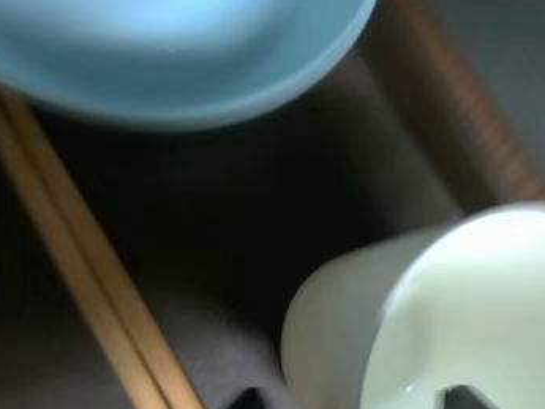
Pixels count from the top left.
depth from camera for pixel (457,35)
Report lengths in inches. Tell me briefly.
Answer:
It's about 7.2 in away.
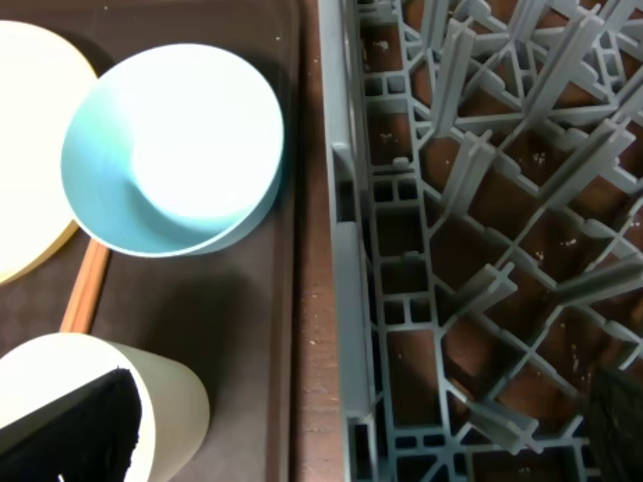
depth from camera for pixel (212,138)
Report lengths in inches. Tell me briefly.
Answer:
It's about 11.2 in away.
